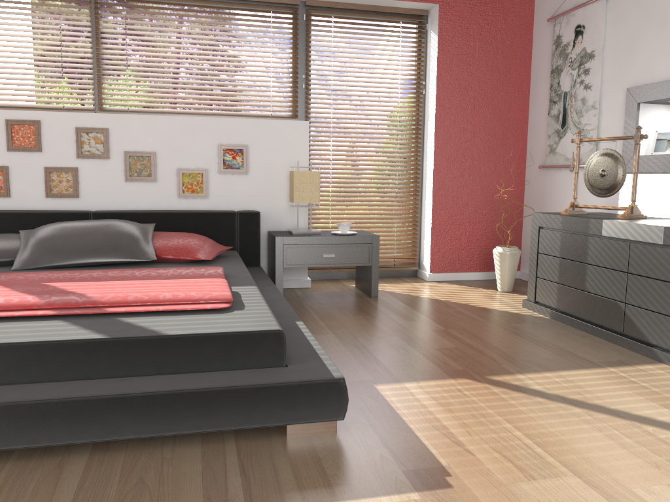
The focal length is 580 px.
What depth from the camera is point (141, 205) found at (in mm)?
3920

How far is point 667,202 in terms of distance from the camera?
329 centimetres

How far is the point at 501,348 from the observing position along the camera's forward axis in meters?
2.79

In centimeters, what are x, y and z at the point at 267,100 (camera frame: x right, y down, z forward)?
(-50, -111, 430)

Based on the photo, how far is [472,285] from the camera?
14.5 feet

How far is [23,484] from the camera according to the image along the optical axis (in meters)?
1.51

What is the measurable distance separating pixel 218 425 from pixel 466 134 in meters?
3.42

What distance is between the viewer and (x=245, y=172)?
4.05 metres

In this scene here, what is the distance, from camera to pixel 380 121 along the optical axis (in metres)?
4.58

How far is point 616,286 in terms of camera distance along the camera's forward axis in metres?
2.90

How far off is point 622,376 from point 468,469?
115 cm

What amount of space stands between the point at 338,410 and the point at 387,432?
0.18 metres

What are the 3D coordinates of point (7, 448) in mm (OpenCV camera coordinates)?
(-898, 543, 1592)

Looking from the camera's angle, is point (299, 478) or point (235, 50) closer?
point (299, 478)

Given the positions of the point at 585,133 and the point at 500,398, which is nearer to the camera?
the point at 500,398

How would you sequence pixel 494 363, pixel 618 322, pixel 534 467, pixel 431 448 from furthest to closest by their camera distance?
pixel 618 322 > pixel 494 363 > pixel 431 448 > pixel 534 467

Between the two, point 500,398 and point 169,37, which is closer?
point 500,398

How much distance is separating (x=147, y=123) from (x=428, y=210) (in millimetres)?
2183

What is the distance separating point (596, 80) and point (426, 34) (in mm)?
1374

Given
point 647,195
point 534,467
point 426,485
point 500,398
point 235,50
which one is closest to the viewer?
point 426,485

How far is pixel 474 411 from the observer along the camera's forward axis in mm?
2026

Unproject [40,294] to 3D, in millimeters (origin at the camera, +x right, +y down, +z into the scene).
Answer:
(-1080, 160, 2131)

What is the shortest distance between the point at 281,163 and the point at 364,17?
136 centimetres
